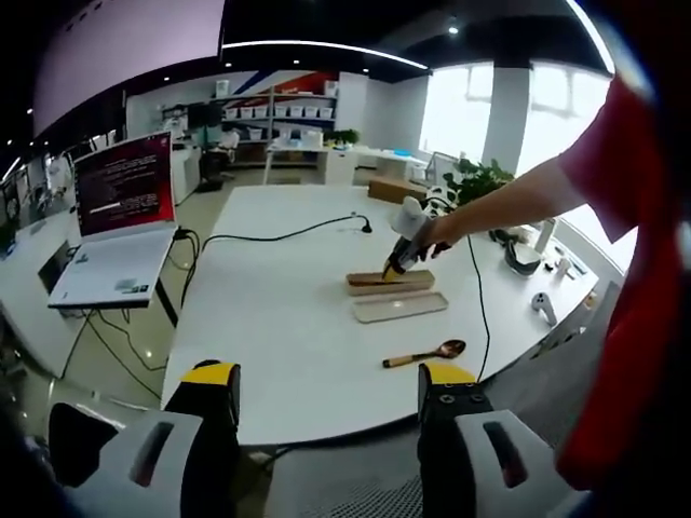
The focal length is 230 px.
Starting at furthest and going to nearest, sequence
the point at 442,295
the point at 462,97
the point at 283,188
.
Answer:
1. the point at 462,97
2. the point at 283,188
3. the point at 442,295

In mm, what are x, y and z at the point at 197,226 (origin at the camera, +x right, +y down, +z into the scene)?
(-1688, -435, 2324)

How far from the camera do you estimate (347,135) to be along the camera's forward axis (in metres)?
3.12

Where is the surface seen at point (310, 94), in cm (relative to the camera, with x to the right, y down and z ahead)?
(-67.9, -401.6, 435.2)

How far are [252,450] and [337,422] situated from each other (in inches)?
5.33

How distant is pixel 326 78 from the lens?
14.279 ft

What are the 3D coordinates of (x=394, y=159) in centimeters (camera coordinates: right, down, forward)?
(84.2, -156.3, 313.5)

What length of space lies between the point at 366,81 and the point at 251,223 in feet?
19.12

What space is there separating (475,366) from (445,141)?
415.4 cm

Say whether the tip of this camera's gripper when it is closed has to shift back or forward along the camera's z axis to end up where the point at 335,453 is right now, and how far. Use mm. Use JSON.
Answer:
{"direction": "forward", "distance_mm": 110}

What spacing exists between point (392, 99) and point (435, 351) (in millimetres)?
6370

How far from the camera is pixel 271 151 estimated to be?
2945 millimetres

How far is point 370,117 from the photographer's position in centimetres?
493.1

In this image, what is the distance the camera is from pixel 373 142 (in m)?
5.30

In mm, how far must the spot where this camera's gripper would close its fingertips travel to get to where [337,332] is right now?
309

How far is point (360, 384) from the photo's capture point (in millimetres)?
333

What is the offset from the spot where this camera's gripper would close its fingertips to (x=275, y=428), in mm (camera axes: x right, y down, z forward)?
(-87, 187, 129)

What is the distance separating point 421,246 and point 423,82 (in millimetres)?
5200

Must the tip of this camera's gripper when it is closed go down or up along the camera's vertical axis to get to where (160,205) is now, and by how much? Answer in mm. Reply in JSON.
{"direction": "up", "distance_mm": 187}

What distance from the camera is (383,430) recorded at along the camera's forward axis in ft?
0.91

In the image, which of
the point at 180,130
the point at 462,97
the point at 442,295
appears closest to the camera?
the point at 442,295

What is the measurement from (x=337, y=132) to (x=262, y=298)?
3.43 m

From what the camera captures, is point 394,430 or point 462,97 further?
point 462,97

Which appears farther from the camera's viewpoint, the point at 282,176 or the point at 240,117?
the point at 240,117

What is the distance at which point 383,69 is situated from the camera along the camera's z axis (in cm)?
407.3

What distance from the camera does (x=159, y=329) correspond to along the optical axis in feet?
3.81

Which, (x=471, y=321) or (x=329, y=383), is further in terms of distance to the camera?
(x=471, y=321)
